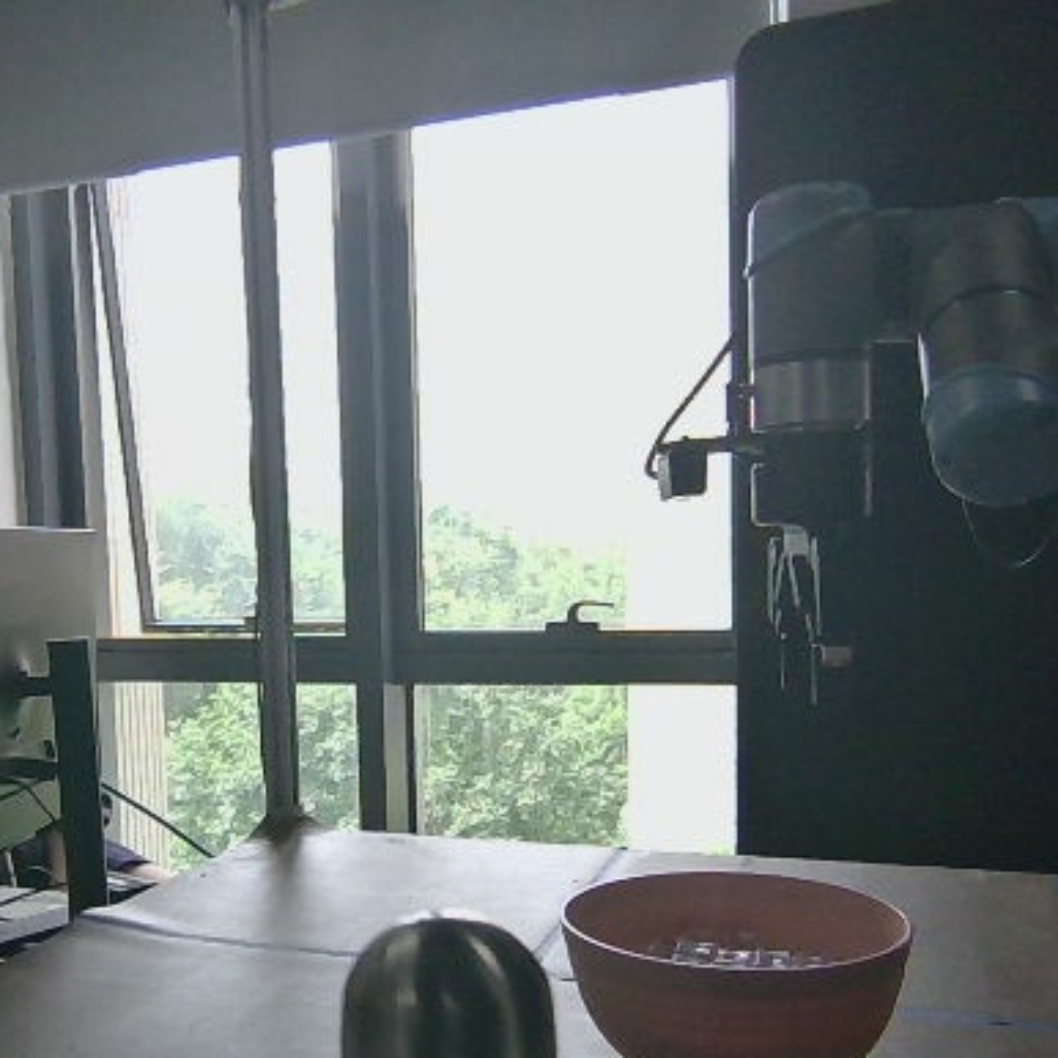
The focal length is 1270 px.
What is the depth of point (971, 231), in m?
0.755
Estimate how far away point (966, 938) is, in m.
0.998
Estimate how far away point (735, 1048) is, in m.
0.660
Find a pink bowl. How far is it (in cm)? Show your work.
Position in the image: (744, 988)
Edge pixels: (579, 989), (897, 989)
Span in the image = 897 - 579 = 318 px
True span ≈ 16.7 cm
Depth = focal length × true span / span in the image = 1270 × 16.7 / 318 = 66.7 cm
